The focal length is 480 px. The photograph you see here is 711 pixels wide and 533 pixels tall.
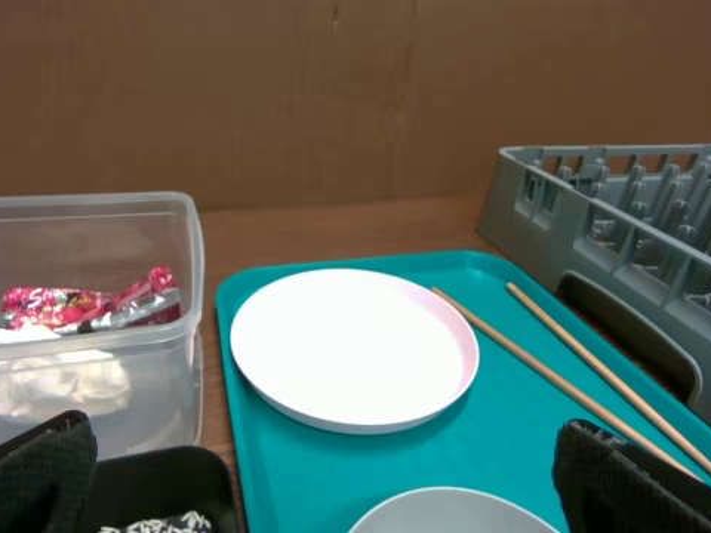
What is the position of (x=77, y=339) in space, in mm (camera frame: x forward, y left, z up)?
(204, 122, -32)

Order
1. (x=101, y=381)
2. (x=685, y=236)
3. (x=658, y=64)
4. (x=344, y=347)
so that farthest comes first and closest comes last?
(x=658, y=64) → (x=685, y=236) → (x=344, y=347) → (x=101, y=381)

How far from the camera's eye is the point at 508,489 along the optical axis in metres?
0.286

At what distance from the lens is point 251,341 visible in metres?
0.353

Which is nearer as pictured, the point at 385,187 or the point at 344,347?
the point at 344,347

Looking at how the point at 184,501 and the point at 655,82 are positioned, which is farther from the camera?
the point at 655,82

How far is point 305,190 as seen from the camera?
2.060ft

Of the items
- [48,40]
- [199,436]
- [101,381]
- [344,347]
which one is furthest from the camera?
[48,40]

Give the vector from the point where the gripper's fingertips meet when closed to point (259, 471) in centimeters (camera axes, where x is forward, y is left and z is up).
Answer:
(18.3, 5.0, -8.6)

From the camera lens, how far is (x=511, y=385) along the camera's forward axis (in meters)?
0.365

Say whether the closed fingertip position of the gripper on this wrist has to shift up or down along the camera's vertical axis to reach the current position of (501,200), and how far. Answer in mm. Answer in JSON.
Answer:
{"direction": "up", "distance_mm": 110}

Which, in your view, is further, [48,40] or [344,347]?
[48,40]

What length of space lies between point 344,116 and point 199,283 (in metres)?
0.400

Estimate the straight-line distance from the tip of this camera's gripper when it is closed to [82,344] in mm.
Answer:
159

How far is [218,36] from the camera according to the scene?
50.3cm

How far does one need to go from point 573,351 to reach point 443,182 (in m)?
0.352

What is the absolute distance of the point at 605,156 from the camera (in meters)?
0.632

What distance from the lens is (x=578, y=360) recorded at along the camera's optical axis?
39.7cm

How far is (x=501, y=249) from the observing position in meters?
0.569

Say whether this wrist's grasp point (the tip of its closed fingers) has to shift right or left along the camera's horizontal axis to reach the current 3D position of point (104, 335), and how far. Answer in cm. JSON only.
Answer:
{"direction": "left", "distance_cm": 10.7}

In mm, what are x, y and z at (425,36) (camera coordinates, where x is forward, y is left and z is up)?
(583, -84, 277)

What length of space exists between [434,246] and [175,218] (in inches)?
12.09

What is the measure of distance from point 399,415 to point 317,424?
56 mm

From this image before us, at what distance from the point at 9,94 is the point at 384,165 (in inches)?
17.02

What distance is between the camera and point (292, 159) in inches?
23.63

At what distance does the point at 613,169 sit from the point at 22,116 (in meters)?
0.721

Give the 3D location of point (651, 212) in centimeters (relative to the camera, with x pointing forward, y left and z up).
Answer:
(59.9, -35.6, 6.5)
